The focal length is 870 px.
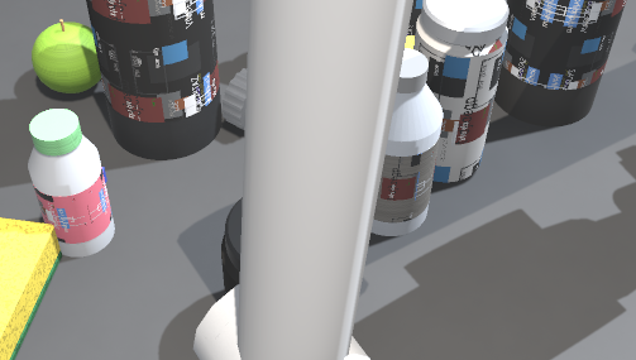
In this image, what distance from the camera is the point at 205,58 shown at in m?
0.634

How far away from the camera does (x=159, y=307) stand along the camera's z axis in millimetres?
585

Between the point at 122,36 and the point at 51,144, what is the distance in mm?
97

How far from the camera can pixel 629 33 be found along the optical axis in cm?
80.4

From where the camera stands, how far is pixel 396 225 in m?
0.622

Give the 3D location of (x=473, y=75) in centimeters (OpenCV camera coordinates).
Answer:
(10.5, -7.1, 58.4)

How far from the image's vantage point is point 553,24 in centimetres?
64.3

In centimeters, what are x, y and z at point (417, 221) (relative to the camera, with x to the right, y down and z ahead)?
(7.2, 3.0, 63.0)

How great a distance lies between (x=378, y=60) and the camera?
27.6cm

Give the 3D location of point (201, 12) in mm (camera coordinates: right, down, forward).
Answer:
(-81, -117, 604)

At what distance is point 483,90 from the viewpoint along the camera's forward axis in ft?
1.966

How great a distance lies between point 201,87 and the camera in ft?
2.121

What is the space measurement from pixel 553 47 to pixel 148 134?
1.026 ft

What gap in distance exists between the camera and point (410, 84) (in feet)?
1.787
